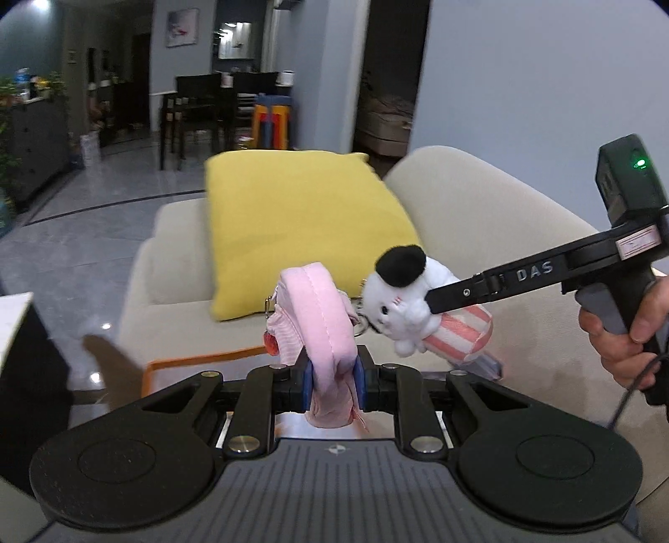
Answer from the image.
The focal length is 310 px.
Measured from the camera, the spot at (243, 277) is 516mm away.
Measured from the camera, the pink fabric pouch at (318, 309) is 133mm away.
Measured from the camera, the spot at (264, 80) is 2263mm away.
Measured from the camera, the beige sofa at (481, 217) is 562mm away.
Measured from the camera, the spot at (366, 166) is 732mm away.
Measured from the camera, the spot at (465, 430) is 70mm away.
